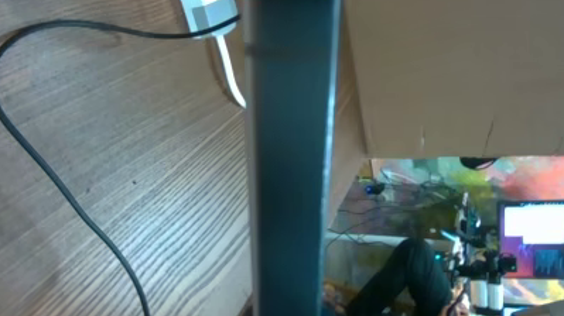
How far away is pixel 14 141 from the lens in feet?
0.964

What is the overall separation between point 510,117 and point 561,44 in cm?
14.2

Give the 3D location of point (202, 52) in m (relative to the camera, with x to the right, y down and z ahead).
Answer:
(-0.079, -0.105, 0.461)

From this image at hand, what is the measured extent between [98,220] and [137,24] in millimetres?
164

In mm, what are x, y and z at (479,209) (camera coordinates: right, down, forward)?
(1035, 270, 2364)

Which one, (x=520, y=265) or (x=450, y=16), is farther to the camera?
(x=520, y=265)

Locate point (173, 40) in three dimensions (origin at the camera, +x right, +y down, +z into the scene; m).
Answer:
(-0.099, -0.108, 0.422)

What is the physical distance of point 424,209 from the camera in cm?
244.5

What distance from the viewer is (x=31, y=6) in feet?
0.996

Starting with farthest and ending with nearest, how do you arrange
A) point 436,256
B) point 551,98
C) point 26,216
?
1. point 436,256
2. point 551,98
3. point 26,216

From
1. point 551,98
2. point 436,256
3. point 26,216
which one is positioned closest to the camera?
point 26,216

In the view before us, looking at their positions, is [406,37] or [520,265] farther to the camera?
[520,265]

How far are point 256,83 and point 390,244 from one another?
7.763ft

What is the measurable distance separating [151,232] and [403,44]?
22.53 inches

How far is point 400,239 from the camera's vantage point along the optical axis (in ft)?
7.509

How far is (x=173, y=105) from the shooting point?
1.393ft

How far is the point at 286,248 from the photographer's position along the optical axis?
2.19 inches

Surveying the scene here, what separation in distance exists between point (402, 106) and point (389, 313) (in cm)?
124.1

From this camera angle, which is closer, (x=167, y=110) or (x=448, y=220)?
(x=167, y=110)

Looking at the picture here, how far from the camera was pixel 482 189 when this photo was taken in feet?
7.706

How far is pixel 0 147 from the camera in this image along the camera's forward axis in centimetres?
28.7

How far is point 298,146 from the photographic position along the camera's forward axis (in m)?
0.050

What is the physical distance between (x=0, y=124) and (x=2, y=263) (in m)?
0.087
